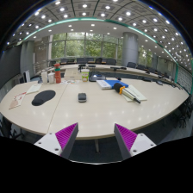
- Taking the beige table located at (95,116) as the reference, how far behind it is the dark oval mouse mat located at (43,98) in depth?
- 9.4 centimeters
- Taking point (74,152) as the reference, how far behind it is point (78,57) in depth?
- 407.1 centimeters
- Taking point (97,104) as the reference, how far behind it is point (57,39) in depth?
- 315.4 centimeters
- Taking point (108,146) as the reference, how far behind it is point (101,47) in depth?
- 391.0 centimeters
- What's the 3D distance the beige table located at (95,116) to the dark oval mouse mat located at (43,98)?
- 41.3 centimeters
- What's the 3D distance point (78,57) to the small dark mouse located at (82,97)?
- 534.6 centimeters
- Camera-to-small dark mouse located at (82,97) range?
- 47.7 centimeters
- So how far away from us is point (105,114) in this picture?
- 39.3 centimeters
